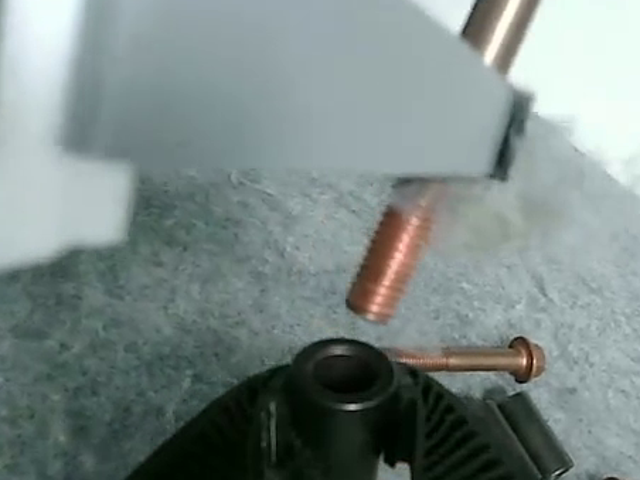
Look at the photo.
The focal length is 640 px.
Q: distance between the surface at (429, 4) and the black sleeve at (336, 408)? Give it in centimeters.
~46.8 cm

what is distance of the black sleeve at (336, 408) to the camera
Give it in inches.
~4.1 in

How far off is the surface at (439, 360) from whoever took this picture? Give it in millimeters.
~255 mm

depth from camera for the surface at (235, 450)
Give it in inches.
~3.9 in

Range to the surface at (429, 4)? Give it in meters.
~0.510 m

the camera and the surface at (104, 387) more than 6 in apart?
yes

